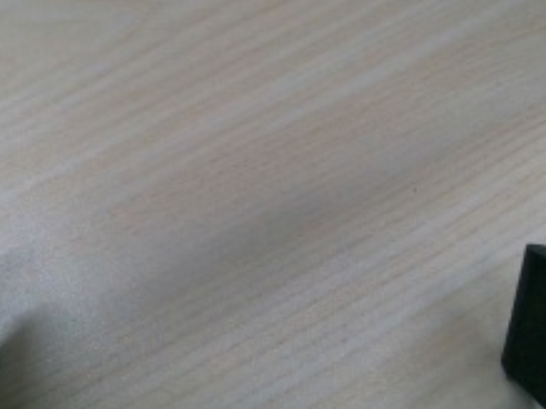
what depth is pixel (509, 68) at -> Approx. 0.196 m
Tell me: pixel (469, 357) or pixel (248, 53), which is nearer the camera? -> Pixel (469, 357)
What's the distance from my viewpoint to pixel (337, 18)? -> Approx. 0.199 m
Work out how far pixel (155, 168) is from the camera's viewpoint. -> Approx. 0.159 m
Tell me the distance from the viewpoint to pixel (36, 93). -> Approx. 0.168 m
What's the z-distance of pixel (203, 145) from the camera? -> Approx. 0.166 m
